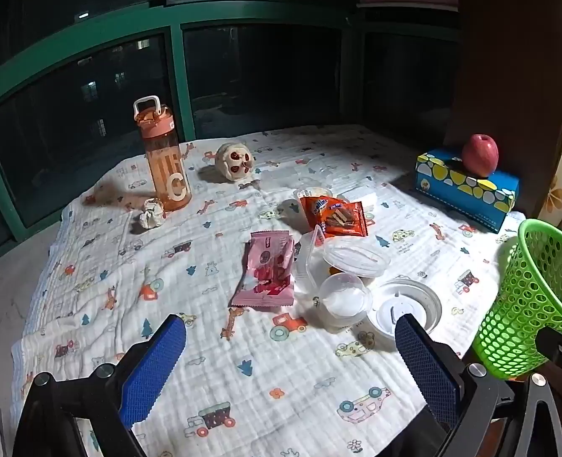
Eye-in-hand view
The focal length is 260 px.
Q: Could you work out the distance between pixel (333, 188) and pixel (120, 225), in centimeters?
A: 46.4 cm
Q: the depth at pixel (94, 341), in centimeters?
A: 25.9 cm
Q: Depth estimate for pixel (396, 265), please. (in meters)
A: 0.348 m
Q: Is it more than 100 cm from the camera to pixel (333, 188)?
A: No
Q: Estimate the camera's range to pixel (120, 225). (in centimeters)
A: 47.8 cm
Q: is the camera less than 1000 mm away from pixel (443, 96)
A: Yes
